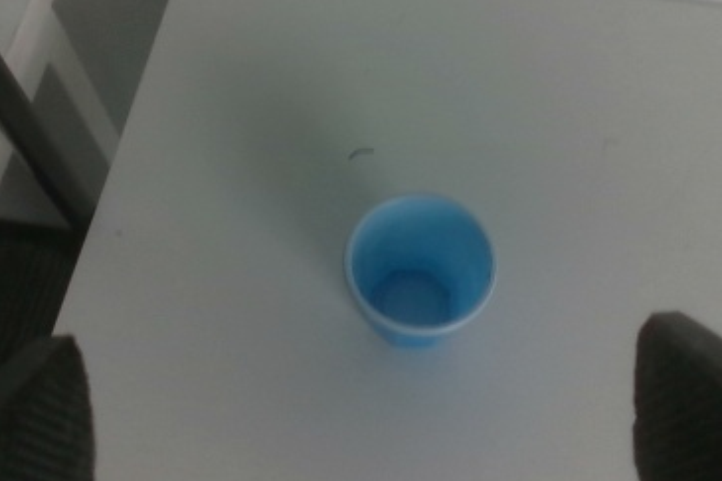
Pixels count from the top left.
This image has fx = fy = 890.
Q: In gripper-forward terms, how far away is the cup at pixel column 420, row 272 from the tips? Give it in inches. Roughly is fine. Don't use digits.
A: Fourteen inches
